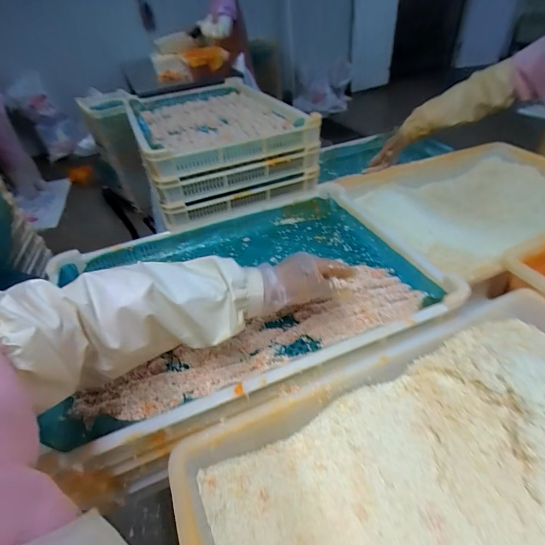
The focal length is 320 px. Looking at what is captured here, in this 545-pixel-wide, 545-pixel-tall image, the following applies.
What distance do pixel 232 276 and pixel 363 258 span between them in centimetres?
33.4

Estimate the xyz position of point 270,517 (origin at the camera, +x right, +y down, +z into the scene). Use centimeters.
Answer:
(-0.2, 29.5, 39.1)

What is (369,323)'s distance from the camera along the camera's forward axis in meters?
0.485

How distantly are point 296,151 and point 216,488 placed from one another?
0.699 m

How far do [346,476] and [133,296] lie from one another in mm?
351

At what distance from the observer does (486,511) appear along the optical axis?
0.350m

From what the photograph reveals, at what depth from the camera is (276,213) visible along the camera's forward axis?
0.728m

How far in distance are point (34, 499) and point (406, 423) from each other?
15.92 inches

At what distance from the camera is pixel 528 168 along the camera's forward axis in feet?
3.050

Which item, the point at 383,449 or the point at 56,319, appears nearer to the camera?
the point at 56,319

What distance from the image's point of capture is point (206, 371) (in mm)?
444

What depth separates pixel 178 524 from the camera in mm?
331

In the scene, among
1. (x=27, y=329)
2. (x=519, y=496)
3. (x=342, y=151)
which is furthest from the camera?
(x=342, y=151)

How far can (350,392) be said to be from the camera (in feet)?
1.526

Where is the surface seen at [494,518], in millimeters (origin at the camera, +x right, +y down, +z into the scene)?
(236, 262, 345)

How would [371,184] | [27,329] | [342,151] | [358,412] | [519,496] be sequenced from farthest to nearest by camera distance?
[342,151] → [371,184] → [358,412] → [519,496] → [27,329]

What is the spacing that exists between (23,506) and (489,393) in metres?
0.486

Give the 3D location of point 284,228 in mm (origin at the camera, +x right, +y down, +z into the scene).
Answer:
(26, -98, 719)

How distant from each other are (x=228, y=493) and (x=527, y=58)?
1.307 metres

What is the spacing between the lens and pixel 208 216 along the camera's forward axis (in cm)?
79.4

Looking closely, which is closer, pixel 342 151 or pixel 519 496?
pixel 519 496

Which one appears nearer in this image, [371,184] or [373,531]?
[373,531]

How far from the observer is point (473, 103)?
40.40 inches
